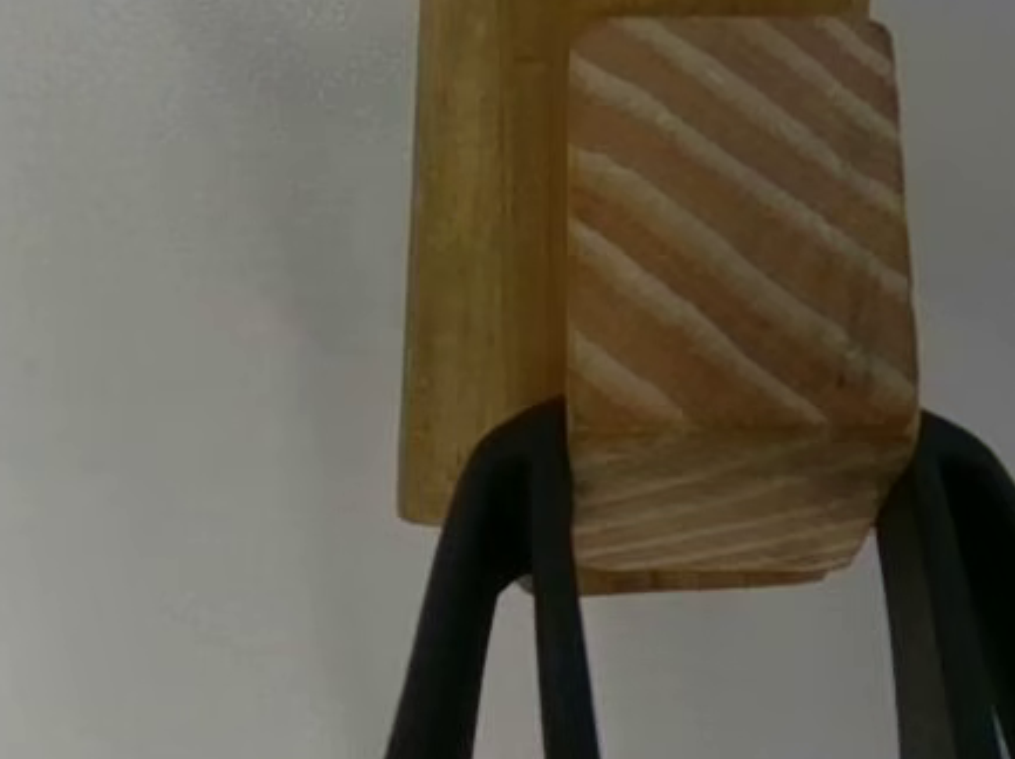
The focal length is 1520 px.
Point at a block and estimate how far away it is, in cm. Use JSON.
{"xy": [737, 209], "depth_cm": 10.6}
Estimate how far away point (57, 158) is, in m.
0.165
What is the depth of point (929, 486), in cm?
10.8
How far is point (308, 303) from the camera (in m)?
0.174
